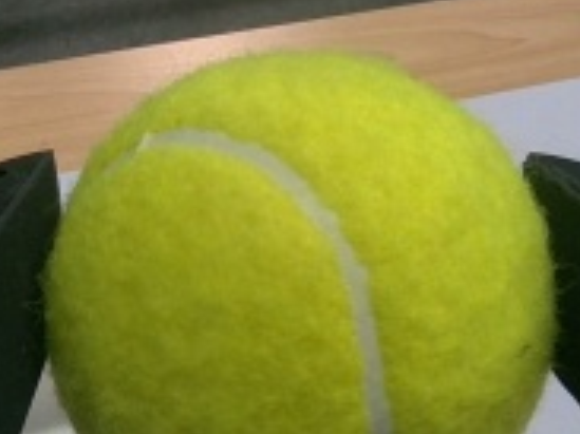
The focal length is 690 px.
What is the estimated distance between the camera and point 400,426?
0.078m

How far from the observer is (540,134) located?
361mm

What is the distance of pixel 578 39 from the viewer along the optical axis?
445 mm

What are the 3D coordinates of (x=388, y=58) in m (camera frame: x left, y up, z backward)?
(-0.057, 0.093, -0.418)

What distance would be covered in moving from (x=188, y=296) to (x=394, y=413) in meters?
0.027

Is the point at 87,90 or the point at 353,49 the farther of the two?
the point at 353,49

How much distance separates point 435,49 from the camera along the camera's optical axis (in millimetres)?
426

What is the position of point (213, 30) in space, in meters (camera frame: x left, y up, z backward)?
(0.160, 0.385, -1.441)

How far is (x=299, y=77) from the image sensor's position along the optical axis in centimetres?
8.7

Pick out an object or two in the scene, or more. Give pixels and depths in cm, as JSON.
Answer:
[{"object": "ball", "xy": [299, 299], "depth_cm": 7.5}]

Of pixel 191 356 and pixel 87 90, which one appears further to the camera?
pixel 87 90

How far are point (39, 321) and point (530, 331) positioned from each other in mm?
66

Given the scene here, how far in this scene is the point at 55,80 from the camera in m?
0.381

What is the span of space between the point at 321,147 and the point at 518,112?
31.5 cm

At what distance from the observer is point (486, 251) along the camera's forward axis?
8.2 centimetres

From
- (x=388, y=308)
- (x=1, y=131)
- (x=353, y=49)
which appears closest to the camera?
(x=388, y=308)

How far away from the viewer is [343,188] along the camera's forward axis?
7.7cm

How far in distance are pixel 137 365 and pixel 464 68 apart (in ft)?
1.226
